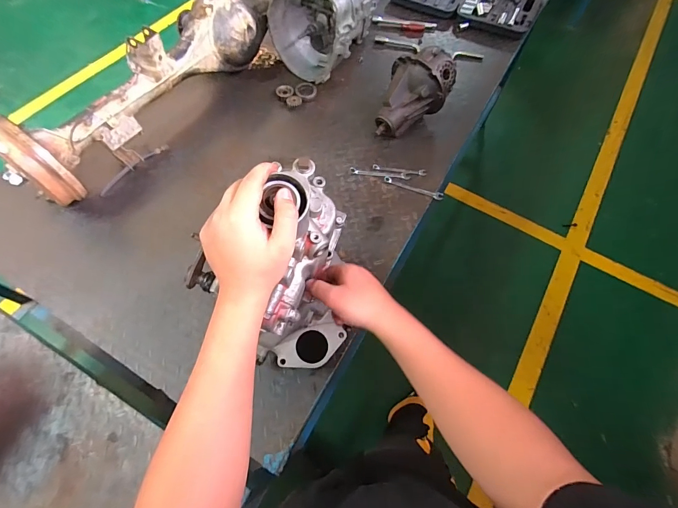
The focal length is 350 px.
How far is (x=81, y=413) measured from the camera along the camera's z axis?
73.0cm

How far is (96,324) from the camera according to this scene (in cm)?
80.8

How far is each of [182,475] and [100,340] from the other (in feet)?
2.17

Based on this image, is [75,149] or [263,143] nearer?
[75,149]

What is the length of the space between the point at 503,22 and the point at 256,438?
1681 millimetres

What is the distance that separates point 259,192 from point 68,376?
736 mm

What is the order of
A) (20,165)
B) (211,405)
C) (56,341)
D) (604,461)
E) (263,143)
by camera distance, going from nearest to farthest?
1. (211,405)
2. (20,165)
3. (263,143)
4. (56,341)
5. (604,461)

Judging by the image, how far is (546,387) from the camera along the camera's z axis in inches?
66.47

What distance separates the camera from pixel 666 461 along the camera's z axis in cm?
147.1

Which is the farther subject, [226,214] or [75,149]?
[75,149]

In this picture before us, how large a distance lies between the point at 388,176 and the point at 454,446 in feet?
2.62

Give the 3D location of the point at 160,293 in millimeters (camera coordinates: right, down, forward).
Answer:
(-461, 102, 903)

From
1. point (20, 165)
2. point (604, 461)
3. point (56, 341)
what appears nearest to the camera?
point (20, 165)

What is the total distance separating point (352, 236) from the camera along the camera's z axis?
0.91 metres

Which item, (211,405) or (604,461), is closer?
(211,405)

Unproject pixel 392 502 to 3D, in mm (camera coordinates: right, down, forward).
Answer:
(54, 248, 349)

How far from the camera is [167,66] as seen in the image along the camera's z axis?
98.3 centimetres

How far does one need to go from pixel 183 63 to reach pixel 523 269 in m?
1.73

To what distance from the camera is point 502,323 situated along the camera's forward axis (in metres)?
1.74

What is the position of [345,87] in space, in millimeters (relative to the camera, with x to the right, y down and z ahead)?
(22, -584, 1226)

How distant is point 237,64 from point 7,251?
2.773 feet

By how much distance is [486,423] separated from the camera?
35.2 cm

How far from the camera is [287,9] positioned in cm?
116.4
